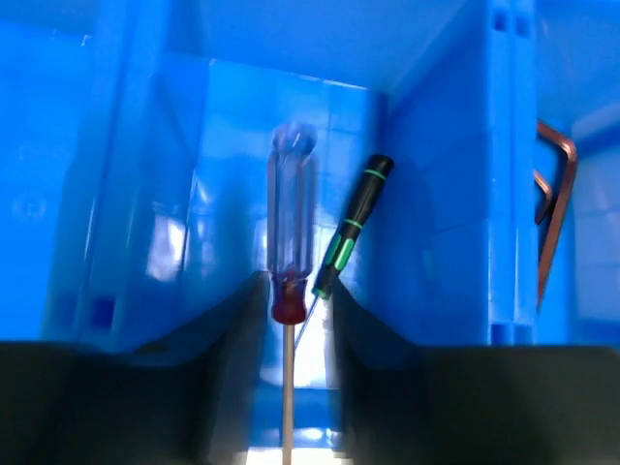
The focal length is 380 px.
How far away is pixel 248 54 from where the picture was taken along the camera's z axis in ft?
0.78

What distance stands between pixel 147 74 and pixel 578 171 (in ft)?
0.99

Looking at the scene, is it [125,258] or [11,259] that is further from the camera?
[11,259]

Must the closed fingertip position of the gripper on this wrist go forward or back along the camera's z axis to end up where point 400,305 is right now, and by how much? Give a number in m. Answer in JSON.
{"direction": "forward", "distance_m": 0.072}

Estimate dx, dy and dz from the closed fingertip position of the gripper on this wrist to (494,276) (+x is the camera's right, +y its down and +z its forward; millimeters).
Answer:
(80, -1, 1)

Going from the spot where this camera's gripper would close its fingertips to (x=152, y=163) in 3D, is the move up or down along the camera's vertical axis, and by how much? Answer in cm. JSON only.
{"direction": "up", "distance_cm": 4.5}

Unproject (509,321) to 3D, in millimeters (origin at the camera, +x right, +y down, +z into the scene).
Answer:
(78, 33, 148)

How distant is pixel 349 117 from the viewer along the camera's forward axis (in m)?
0.26

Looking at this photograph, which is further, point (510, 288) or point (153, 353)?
point (510, 288)

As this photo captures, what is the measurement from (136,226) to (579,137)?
0.32 metres

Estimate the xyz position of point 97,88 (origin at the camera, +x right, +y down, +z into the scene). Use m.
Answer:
(-0.073, -0.051, 0.128)

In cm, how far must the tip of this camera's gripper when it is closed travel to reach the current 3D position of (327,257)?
9.2

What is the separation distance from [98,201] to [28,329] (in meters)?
0.14

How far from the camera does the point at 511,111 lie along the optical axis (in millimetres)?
160

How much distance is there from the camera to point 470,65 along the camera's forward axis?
0.17m

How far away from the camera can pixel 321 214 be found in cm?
24.9

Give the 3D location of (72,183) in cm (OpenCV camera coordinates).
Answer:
(-7.8, -1.8, 12.2)

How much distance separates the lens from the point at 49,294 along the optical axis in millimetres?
117

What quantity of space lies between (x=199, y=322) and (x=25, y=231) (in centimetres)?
18.6

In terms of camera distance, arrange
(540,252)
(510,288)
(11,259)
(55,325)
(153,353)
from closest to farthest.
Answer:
1. (153,353)
2. (55,325)
3. (510,288)
4. (11,259)
5. (540,252)

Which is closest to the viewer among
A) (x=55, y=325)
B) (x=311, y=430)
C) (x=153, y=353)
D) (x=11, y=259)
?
(x=153, y=353)

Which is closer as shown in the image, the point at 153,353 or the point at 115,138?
the point at 153,353

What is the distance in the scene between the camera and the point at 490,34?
162 millimetres

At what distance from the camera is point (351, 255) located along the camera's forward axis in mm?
250

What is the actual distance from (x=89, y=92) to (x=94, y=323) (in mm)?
77

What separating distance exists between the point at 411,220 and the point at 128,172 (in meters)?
0.15

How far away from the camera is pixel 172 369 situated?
2.59 inches
